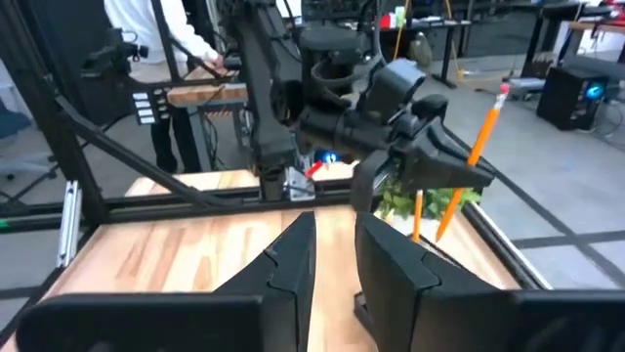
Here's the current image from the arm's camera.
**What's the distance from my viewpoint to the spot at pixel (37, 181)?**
Approx. 257.7 cm

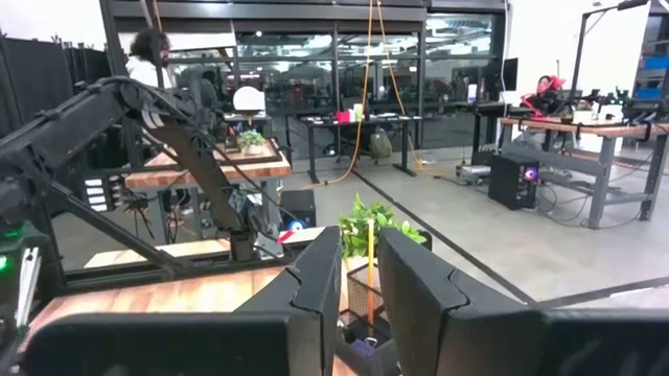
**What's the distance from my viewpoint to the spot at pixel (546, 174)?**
Approx. 322.2 cm

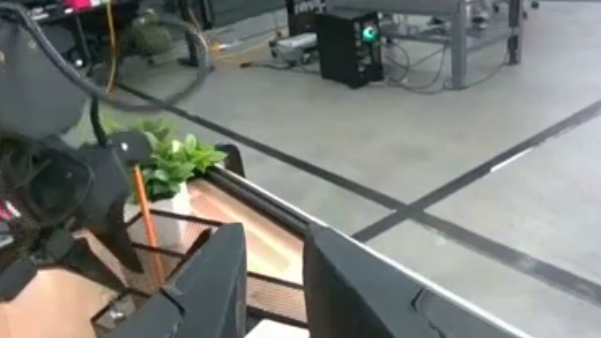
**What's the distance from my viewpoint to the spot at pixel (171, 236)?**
Approx. 50.1 cm

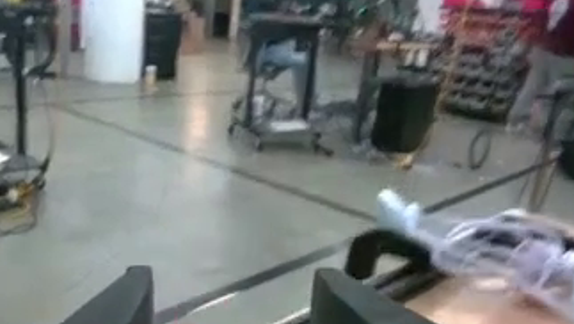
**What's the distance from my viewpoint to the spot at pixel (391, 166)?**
Approx. 363.1 cm

